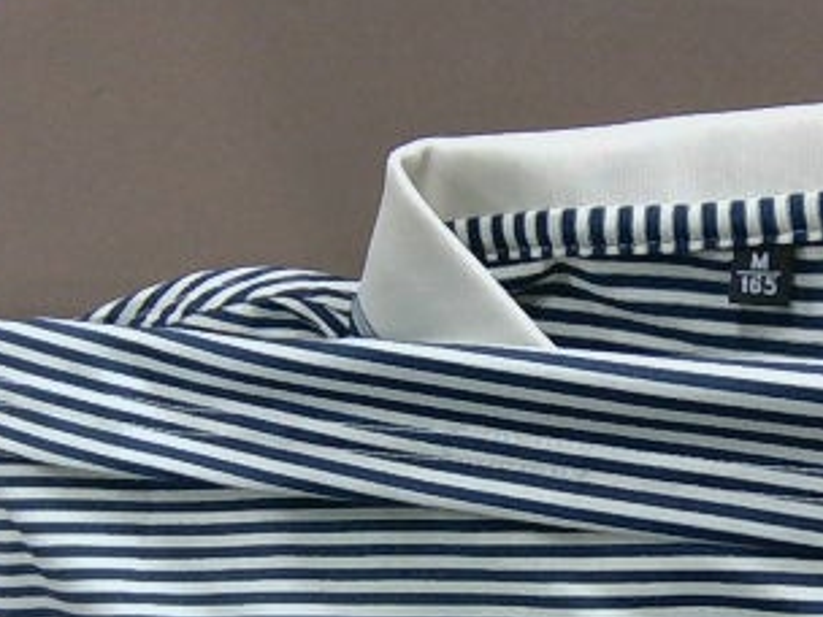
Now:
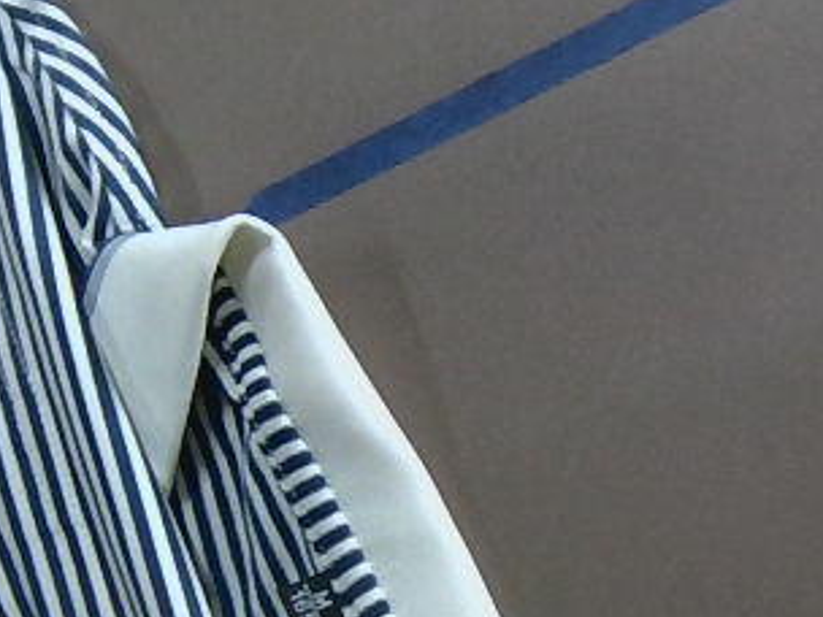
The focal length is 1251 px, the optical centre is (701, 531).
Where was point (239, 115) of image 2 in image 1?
out of view
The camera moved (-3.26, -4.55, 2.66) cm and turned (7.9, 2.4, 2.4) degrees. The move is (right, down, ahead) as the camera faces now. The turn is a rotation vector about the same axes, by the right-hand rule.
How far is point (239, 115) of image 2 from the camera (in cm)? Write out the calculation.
Match in image 1: out of view, so can't triangulate
Estimated depth ≈ 30.5 cm
